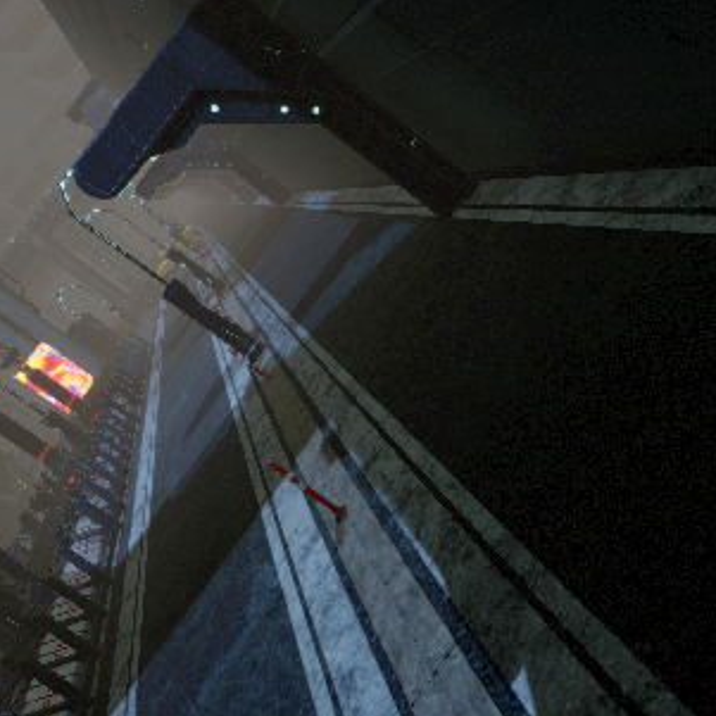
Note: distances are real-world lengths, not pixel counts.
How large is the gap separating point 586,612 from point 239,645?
493cm

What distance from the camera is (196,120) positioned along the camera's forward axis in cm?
1051

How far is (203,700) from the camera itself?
8.95 m

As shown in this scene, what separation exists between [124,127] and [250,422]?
6036mm

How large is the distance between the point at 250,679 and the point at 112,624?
627cm

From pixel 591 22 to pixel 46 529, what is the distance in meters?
22.8

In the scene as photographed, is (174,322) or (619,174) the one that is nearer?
(619,174)

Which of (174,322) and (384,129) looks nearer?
(384,129)

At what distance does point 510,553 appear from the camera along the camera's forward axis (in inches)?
242

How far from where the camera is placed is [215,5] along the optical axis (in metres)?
10.1

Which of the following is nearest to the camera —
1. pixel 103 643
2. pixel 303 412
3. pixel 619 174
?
pixel 619 174

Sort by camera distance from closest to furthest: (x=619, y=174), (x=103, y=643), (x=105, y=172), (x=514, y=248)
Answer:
(x=619, y=174) < (x=514, y=248) < (x=105, y=172) < (x=103, y=643)

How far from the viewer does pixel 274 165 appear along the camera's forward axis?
26.5 meters

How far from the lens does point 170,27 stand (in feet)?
49.9

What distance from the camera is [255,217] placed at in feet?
113

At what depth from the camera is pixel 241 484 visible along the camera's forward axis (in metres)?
12.4

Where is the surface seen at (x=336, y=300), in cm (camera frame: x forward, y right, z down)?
(1423, -45, -113)

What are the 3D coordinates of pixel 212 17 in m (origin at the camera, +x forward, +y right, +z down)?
(10.09, -2.07, -4.88)

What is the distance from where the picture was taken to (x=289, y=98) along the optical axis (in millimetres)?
10756

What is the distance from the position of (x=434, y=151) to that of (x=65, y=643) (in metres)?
9.79

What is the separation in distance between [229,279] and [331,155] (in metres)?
11.7

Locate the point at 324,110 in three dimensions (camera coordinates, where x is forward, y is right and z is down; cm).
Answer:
(1093, -50, -371)

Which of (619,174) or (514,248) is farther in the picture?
(514,248)
